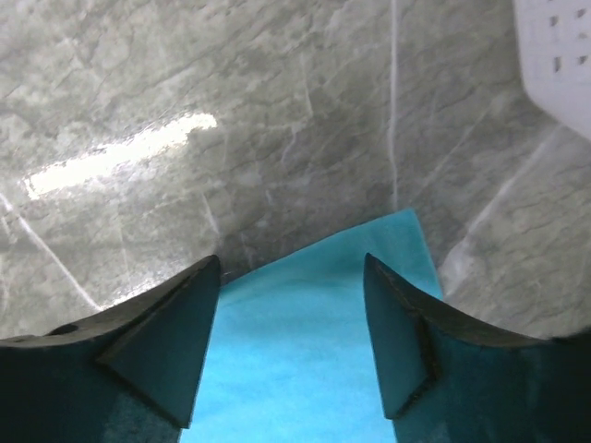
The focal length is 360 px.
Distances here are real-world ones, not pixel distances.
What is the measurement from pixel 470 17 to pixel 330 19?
0.05 metres

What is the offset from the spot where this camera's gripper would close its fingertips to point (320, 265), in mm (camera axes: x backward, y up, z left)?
(-5, -1, -13)

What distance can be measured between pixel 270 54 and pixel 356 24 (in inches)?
1.26

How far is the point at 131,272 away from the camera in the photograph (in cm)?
15.0

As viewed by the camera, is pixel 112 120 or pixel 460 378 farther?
pixel 112 120

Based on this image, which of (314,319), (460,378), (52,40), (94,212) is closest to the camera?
(460,378)

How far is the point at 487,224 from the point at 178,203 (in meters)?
0.13

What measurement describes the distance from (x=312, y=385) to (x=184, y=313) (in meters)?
0.10

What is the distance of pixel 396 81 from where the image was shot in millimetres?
133

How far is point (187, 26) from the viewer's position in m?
0.12

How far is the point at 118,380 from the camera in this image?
0.07m

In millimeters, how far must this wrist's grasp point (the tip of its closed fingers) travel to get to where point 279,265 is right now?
6

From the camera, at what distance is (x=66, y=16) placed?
0.12m

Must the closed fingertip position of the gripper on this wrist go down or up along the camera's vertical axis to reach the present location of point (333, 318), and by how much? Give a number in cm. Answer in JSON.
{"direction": "down", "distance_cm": 2.6}

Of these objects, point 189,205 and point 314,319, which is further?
point 314,319

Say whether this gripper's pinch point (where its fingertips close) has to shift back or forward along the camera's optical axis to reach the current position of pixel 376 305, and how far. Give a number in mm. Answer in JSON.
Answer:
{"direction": "back", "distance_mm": 27}

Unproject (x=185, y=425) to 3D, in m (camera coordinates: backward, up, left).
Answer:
(-0.109, -0.062, 0.035)

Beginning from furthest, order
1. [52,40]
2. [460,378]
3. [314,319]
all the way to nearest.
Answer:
1. [314,319]
2. [52,40]
3. [460,378]

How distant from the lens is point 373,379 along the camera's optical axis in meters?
0.18

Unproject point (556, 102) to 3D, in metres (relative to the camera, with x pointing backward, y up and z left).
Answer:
(-0.112, 0.036, -0.079)

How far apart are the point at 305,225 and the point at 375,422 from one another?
0.12 meters

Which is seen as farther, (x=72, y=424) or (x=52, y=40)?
(x=52, y=40)

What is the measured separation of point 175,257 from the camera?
0.491 ft

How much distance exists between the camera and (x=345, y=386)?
0.584ft

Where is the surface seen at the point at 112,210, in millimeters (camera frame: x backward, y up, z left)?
(-141, 3, 75)

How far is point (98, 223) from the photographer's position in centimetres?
14.3

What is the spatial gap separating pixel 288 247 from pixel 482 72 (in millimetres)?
100
